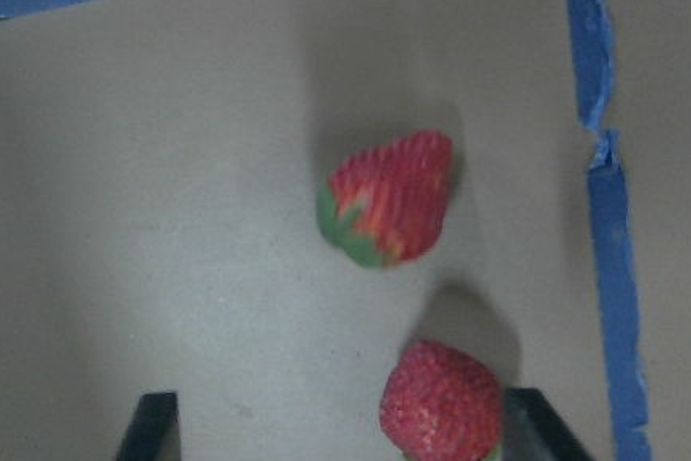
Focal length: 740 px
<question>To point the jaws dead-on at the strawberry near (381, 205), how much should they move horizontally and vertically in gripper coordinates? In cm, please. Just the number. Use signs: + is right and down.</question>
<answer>(1.2, -4.3)</answer>
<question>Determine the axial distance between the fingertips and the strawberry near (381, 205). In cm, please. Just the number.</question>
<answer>3.0</answer>
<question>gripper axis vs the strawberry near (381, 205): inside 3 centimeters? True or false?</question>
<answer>false</answer>
